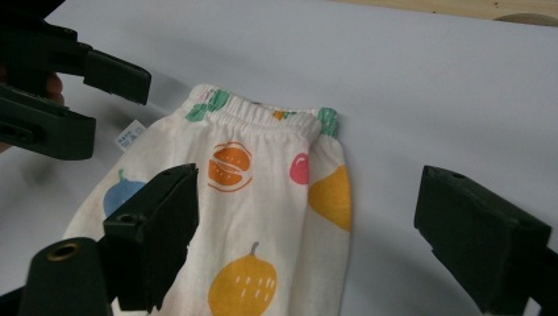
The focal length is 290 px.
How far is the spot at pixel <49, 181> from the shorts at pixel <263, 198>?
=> 18.9 cm
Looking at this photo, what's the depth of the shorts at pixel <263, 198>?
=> 13.7 cm
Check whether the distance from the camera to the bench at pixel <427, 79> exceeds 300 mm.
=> No
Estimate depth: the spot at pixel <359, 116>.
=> 16.0 cm
